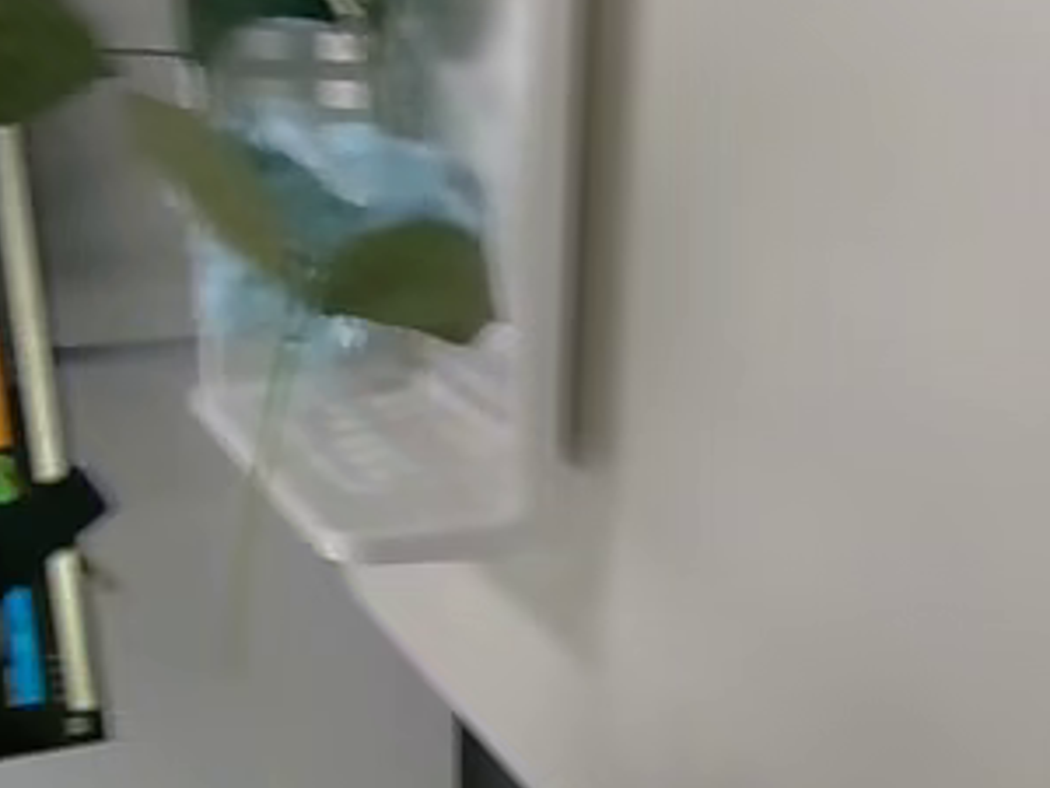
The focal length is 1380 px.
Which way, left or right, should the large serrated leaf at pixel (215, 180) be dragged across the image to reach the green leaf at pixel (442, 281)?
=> Right
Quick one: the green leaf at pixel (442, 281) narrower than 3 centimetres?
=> No
